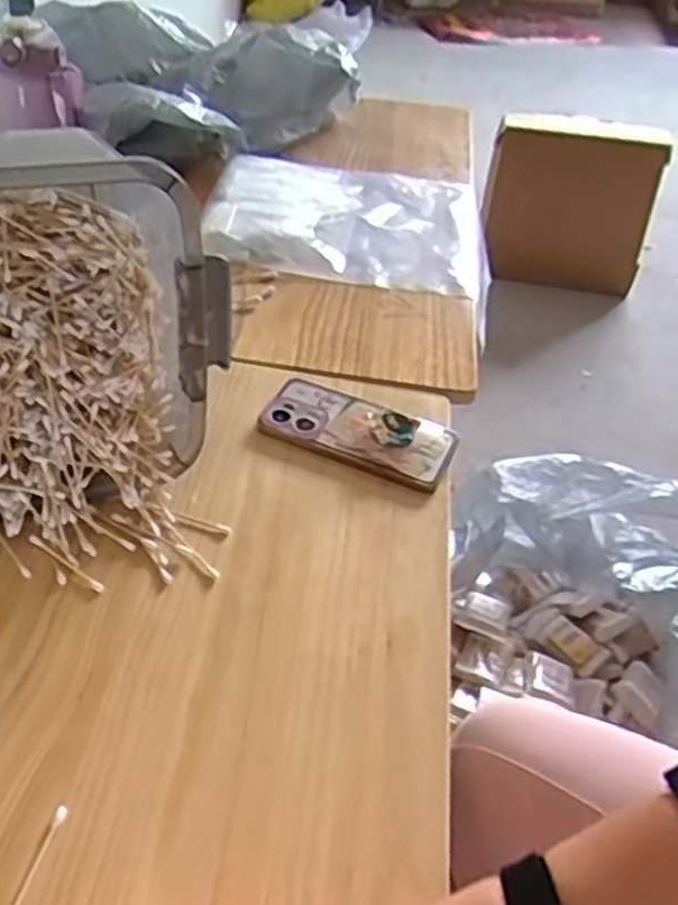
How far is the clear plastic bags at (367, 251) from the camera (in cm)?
101.3
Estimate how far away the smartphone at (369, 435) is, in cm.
71.4
